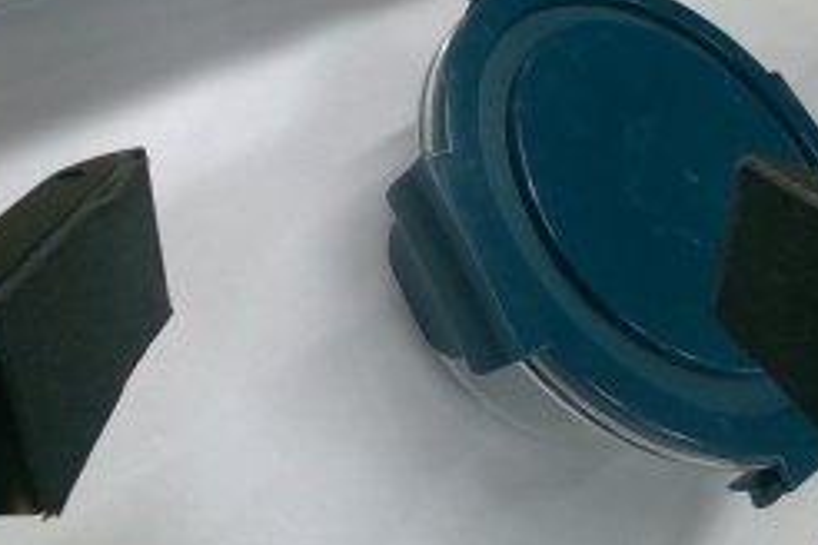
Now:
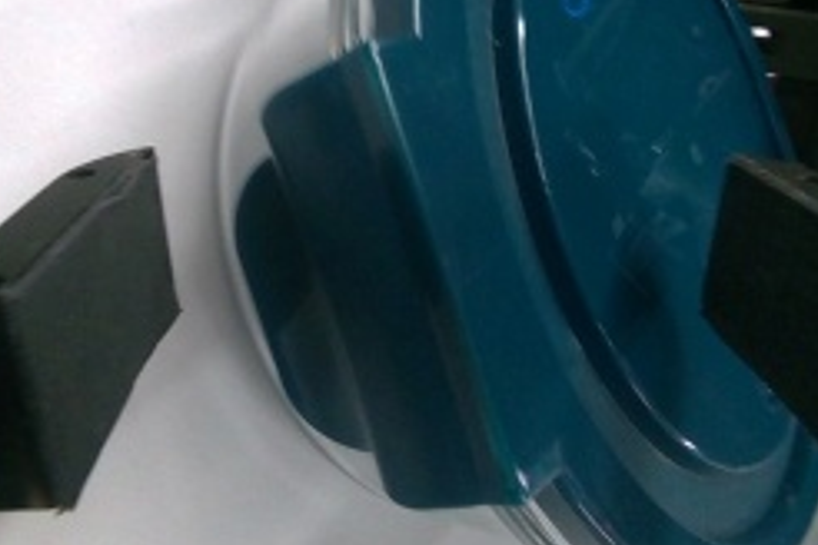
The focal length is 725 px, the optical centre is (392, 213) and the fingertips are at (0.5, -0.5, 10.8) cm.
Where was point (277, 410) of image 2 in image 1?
[437, 368]
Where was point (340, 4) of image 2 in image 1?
[424, 139]
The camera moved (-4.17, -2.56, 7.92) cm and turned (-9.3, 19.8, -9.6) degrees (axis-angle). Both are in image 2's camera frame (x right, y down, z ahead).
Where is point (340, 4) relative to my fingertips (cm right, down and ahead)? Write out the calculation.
Match in image 1: (424, 139)
Lens distortion: small
Without the rotation = (424, 139) rotated by (9.3, -19.8, 9.6) degrees = (188, -5)
Parallax in x = 188 - 340 = -152 px
Pixels from centre = 188 - 392 = -204 px
Depth = (focal length * move right - pixels from centre * move ahead) / parallax = (725 * (-4.17) - (-204) * 7.92) / (-152) = (-3023.25 - (-1615.68)) / (-152) = -1407.57 / (-152) = 9.3 cm
Right of the camera = (x - centre x) * depth / focal length = (340 - 392) * 9.3 / 725 = -0.7 cm
Down from the camera = (y - centre y) * depth / focal length = (4 - 213) * 9.3 / 725 = -2.7 cm
Offset = (right, down, depth) - fingertips = (-0.7, -2.7, 9.3) - (0.5, -0.5, 10.8) = (-1.2, -2.2, -1.5) cm
If I closed now, would that point be between the fingertips? no
